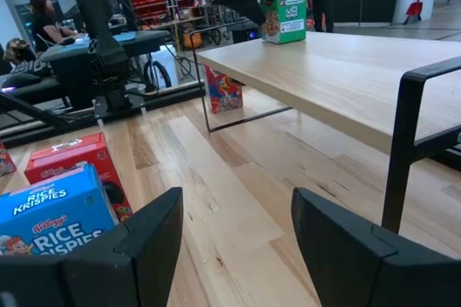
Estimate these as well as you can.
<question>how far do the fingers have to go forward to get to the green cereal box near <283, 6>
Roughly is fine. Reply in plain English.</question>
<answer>In the gripper's forward direction, the gap from the tips to the green cereal box near <283, 6> measures 36 centimeters.</answer>
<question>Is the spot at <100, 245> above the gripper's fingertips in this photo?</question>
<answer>No.</answer>
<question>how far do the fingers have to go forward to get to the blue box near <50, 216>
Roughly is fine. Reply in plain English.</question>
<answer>In the gripper's forward direction, the gap from the tips to the blue box near <50, 216> measures 8 centimeters.</answer>
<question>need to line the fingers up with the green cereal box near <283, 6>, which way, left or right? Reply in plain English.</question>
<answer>Compared with the jaws, the green cereal box near <283, 6> is off to the right.</answer>
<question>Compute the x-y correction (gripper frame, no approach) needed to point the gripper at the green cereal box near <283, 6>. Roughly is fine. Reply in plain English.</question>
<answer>To line the gripper up with the green cereal box near <283, 6> in its own frame, it should move 9 centimeters right and 11 centimeters up.</answer>
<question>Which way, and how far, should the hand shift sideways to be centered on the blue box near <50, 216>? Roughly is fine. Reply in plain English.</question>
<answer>Taken left-right from the claw, the blue box near <50, 216> is located 13 centimeters left.</answer>
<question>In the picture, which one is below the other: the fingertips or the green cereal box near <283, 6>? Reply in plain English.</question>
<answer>In the picture, the fingertips are below the green cereal box near <283, 6>.</answer>
